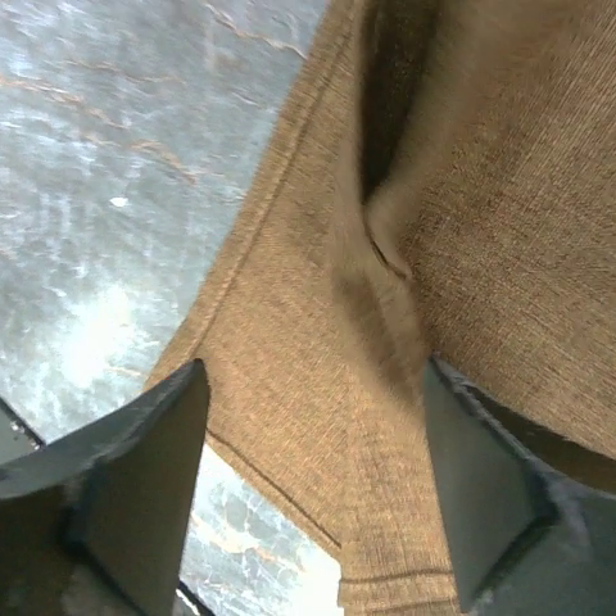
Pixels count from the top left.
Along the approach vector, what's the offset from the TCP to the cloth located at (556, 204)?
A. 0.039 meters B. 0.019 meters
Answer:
A. 0.039 meters
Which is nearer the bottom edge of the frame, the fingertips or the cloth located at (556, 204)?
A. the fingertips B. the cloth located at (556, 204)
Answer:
A. the fingertips
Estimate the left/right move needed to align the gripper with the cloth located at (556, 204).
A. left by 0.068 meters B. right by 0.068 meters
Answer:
B. right by 0.068 meters
